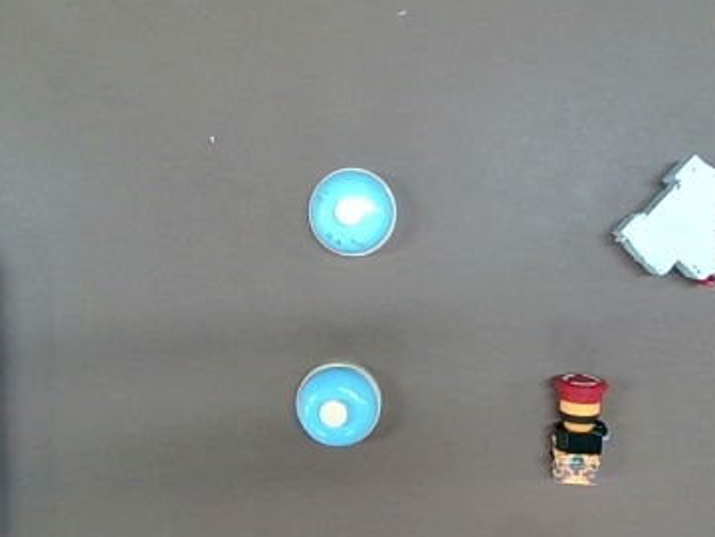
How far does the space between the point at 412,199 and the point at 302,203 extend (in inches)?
3.27

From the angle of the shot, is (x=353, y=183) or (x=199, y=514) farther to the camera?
(x=199, y=514)

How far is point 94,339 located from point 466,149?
32.1cm

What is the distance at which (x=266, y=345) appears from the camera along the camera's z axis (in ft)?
1.949

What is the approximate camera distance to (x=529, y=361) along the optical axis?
22.31 inches

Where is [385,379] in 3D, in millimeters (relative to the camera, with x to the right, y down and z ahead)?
(22, 85, 583)

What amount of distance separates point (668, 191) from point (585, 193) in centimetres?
6.0

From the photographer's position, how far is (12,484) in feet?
2.056

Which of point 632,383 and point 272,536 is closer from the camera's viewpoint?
point 632,383

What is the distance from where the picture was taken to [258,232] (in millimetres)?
591

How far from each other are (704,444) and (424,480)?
21.5 centimetres

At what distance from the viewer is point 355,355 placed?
585mm

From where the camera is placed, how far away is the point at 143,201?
23.70 inches

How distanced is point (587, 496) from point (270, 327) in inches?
10.85

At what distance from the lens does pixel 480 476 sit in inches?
22.64

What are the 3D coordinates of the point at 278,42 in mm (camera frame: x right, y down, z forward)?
(-56, -164, 583)

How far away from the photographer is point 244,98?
0.588m

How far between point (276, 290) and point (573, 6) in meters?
0.300

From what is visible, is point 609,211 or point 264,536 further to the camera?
point 264,536

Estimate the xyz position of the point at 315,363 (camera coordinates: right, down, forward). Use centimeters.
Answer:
(-3.1, 7.3, 58.9)

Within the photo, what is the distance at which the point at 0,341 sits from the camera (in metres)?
0.622
